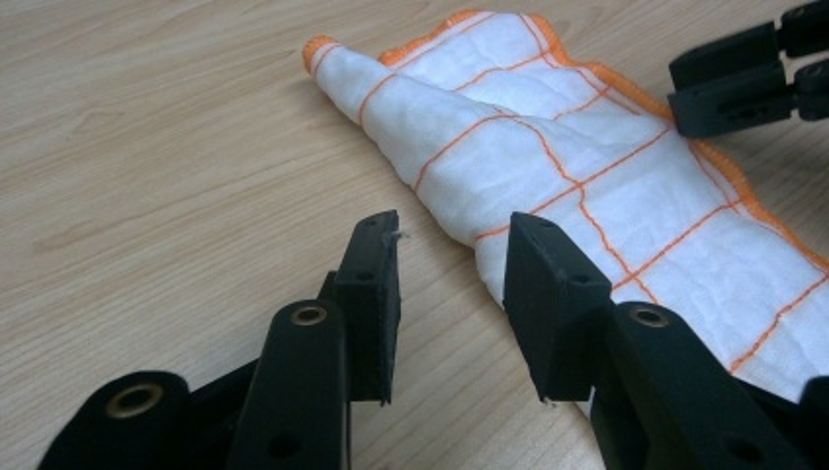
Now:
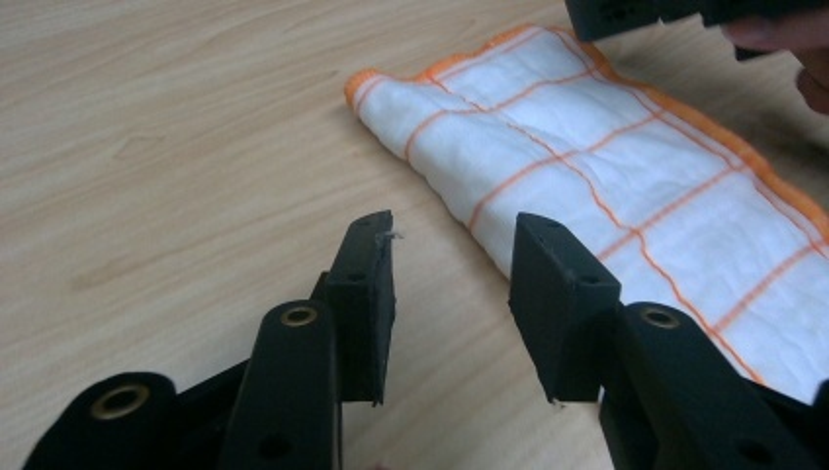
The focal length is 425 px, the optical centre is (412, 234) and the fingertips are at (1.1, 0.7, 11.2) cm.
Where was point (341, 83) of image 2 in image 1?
[298, 61]
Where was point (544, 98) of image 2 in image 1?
[493, 85]
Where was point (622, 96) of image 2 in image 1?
[571, 77]
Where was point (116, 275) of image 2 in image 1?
[76, 239]
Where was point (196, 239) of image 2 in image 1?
[154, 206]
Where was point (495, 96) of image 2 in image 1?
[447, 85]
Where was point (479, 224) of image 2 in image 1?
[423, 185]
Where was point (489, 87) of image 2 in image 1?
[441, 76]
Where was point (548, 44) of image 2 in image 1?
[504, 24]
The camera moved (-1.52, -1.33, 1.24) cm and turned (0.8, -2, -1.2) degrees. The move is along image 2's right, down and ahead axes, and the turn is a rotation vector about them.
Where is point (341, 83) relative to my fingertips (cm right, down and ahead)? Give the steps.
Match in image 1: (298, 61)
Lens distortion: small
Without the rotation = (298, 61) rotated by (-0.8, 2, 1.2) degrees = (318, 67)
Shift in x = 318 − 341 = -23 px
Pixels from centre = 318 − 412 = -94 px
Depth = (focal length × move right − pixels from centre × move ahead) ÷ shift = (425 × (-1.52) − (-94) × 1.24) ÷ (-23) = (-646 − (-116.56)) ÷ (-23) = -529.44 ÷ (-23) = 23.0 cm
Right of the camera = (x − centre x) × depth ÷ focal length = (341 − 412) × 23.0 ÷ 425 = -3.8 cm
Down from the camera = (y − centre y) × depth ÷ focal length = (83 − 234) × 23.0 ÷ 425 = -8.2 cm
From the fingertips = (right, down, depth) − fingertips = (-3.8, -8.2, 23.0) − (1.1, 0.7, 11.2) = (-4.9, -8.9, 11.8) cm
Would closing now pinch that exact spot? no
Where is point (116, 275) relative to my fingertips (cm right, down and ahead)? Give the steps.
Match in image 1: (76, 239)
Lens distortion: small
Without the rotation = (76, 239) rotated by (-0.8, 2, 1.2) degrees = (99, 238)
Shift in y = 238 − 275 = -37 px
Pixels from centre = 238 − 234 = 4 px
Depth = (focal length × move down − pixels from centre × move ahead) ÷ shift = (425 × (-1.33) − 4 × 1.24) ÷ (-37) = (-565.25 − 4.96) ÷ (-37) = -570.21 ÷ (-37) = 15.4 cm
Right of the camera ≈ -10.9 cm
Down from the camera ≈ 1.5 cm
From the fingertips = (right, down, depth) − fingertips = (-10.9, 1.5, 15.4) − (1.1, 0.7, 11.2) = (-12.0, 0.8, 4.2) cm
Would closing now pinch that exact spot? no
